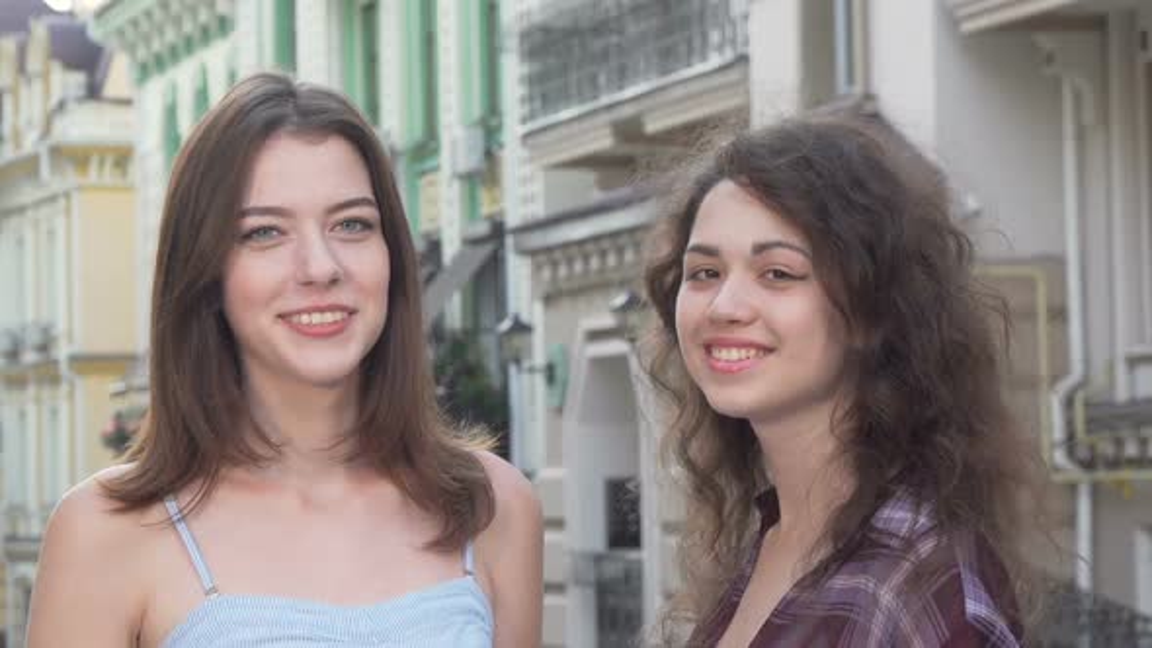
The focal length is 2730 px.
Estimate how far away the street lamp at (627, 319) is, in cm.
1645.3
